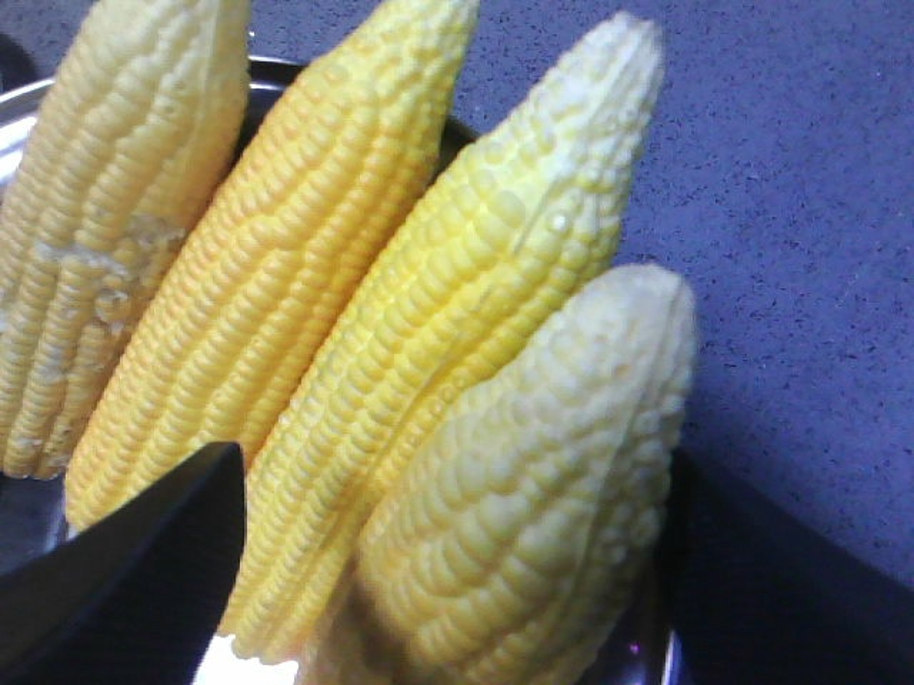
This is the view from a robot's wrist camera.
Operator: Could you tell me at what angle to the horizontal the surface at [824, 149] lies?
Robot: About 0°
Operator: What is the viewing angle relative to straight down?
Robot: About 22°
